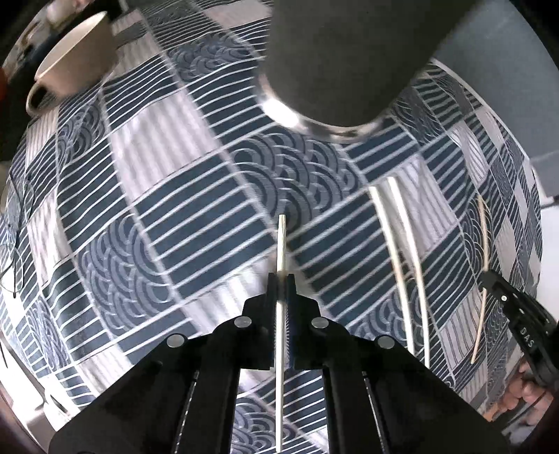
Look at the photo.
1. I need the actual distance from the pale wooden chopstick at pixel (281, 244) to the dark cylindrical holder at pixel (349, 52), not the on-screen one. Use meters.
0.117 m.
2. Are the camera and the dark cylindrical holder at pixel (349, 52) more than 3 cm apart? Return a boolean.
True
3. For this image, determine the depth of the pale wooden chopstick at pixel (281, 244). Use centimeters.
13.3 cm.
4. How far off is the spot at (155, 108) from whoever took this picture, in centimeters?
13.5 cm.
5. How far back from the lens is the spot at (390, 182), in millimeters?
151 mm.
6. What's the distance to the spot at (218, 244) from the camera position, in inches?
5.1 in.
